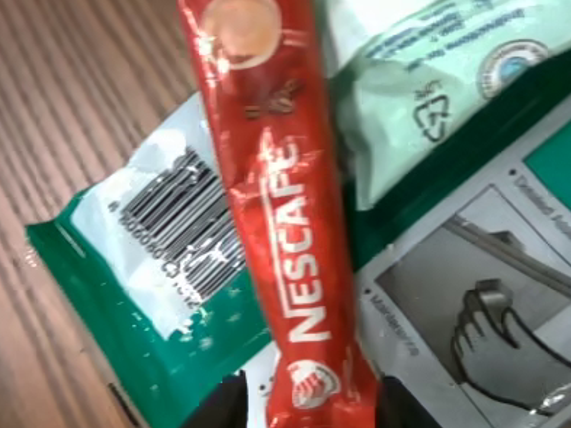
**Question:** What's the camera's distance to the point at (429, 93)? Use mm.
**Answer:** ~92 mm.

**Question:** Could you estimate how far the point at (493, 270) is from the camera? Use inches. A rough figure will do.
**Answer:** ~4 in.

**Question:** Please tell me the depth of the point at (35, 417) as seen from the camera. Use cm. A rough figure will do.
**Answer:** ~17 cm.

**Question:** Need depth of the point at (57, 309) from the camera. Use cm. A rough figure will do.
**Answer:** ~16 cm.

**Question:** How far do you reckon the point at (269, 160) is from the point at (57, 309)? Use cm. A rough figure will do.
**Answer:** ~11 cm.

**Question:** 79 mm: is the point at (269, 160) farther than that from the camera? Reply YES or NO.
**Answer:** YES.

